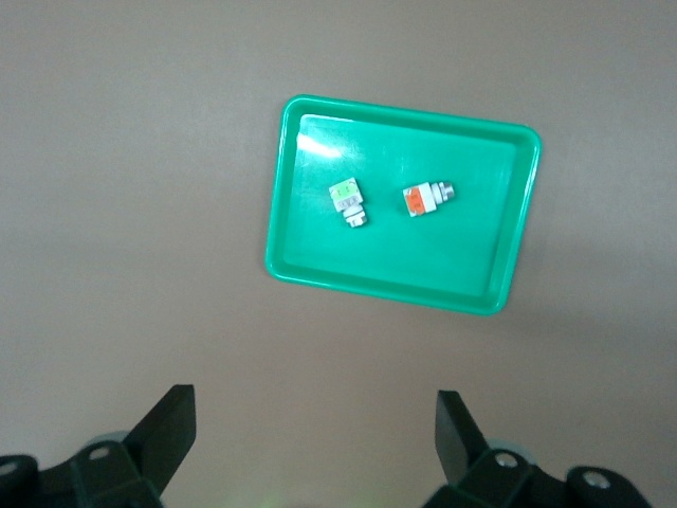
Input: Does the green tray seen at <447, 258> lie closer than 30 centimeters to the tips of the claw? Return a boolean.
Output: False
